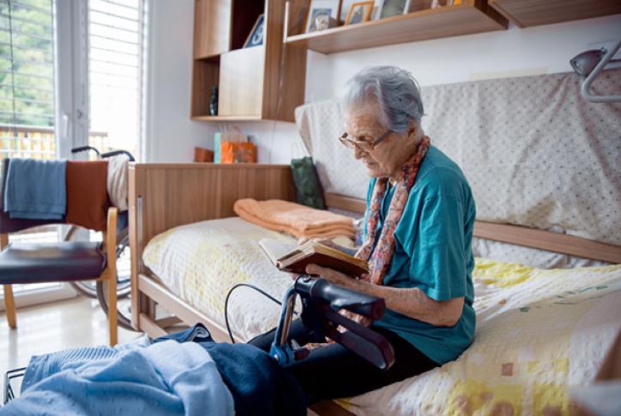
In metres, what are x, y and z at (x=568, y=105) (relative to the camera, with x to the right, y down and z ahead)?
(0.89, -0.36, 1.45)

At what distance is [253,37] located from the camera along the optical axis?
8.52ft

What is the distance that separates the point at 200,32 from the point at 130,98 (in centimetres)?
67

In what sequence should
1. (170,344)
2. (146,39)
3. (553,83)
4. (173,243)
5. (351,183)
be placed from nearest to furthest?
(170,344), (553,83), (173,243), (351,183), (146,39)

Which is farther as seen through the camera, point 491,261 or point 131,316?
point 131,316

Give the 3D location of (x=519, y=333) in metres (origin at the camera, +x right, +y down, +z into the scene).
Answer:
(0.47, 0.28, 0.95)

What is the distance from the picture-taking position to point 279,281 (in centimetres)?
137

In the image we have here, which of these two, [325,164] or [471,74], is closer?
[471,74]

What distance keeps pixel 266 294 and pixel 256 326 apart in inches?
4.9

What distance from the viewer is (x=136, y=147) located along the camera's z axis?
2875 millimetres

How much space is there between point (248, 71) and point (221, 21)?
1.57 feet

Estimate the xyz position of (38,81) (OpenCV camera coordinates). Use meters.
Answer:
(-1.56, -0.72, 2.41)

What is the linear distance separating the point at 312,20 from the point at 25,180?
1615 mm

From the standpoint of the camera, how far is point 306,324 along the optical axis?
2.81 ft

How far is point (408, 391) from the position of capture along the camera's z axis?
878 mm

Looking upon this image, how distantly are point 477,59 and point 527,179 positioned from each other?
59cm

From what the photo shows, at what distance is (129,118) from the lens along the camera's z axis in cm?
281

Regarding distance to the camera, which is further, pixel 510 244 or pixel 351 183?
pixel 351 183

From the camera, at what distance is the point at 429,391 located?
33.7 inches

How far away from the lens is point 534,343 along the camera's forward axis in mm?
884

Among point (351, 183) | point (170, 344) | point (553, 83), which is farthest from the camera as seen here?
point (351, 183)

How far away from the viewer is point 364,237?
45.0 inches

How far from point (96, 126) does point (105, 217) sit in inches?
34.6
